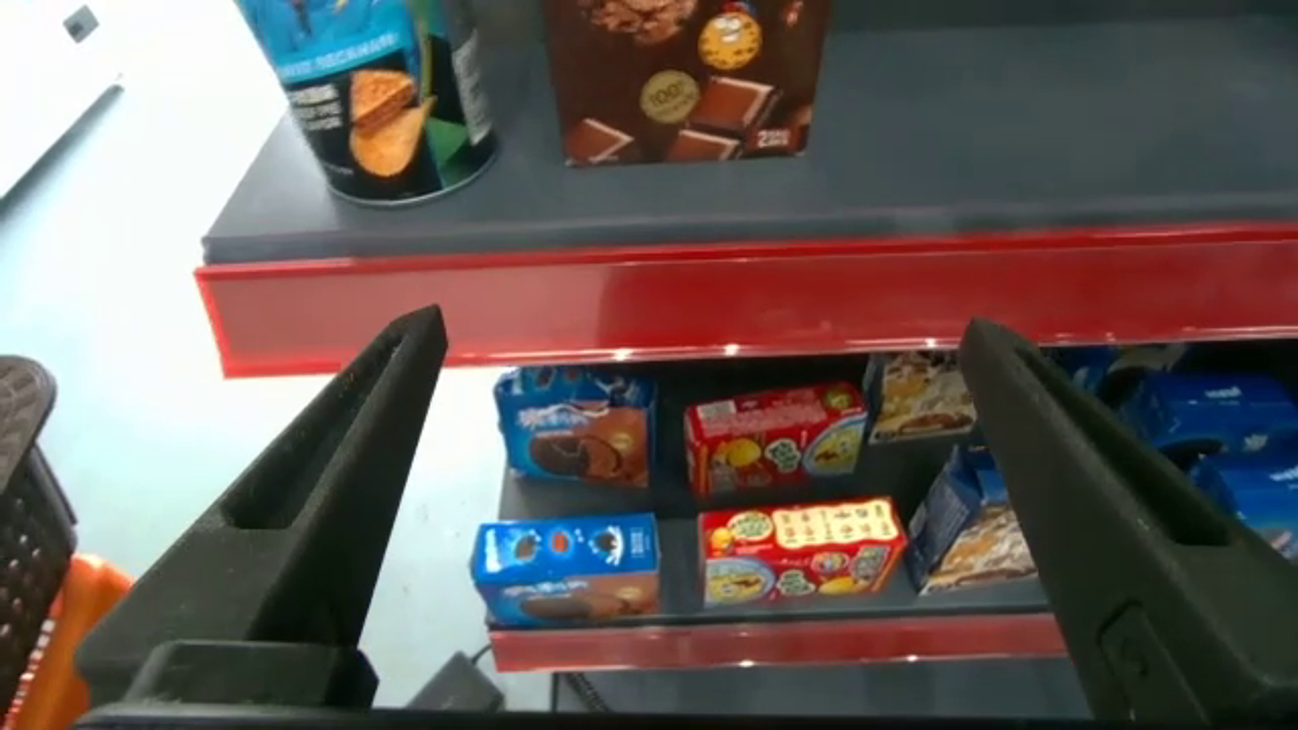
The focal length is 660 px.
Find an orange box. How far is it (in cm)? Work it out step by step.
Location: (822, 548)
Endpoints: (705, 559), (905, 542)
Size in the image = sqrt((905 - 705)^2 + (559 - 542)^2) = 201 px
True size ≈ 15.3 cm
Distance = focal length * true size / size in the image = 660 * 15.3 / 201 = 50.2 cm
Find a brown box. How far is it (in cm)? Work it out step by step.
Location: (686, 74)
Endpoints: (554, 83), (816, 83)
Size in the image = 816 - 554 = 262 px
True size ≈ 8.8 cm
Distance = focal length * true size / size in the image = 660 * 8.8 / 262 = 22.2 cm
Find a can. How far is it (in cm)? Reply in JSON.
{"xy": [372, 59], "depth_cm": 20.7}
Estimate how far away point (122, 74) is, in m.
2.07
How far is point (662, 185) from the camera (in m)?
0.24
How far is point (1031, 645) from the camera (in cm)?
56.2
